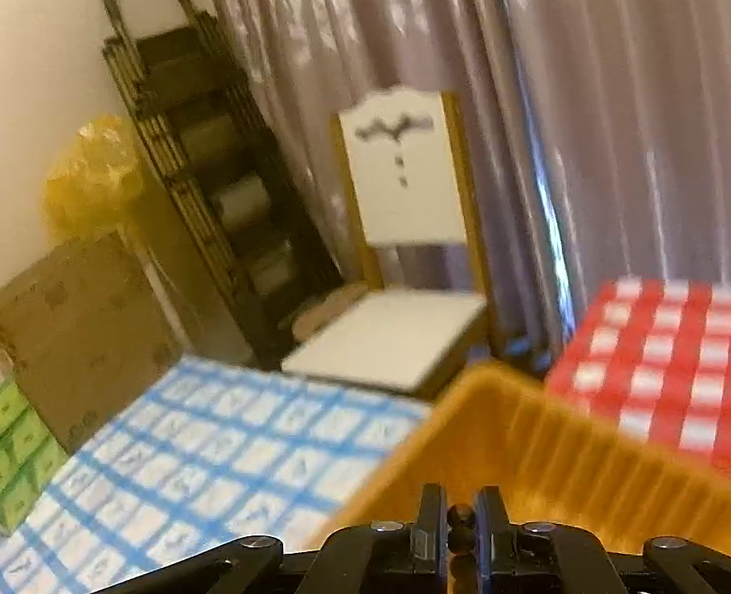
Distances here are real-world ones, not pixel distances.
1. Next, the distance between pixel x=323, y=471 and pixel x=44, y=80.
Looks like 58.5 inches.
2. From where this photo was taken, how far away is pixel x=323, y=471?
I'd estimate 35.8 inches.
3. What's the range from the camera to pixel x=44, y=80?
Looks like 61.1 inches.
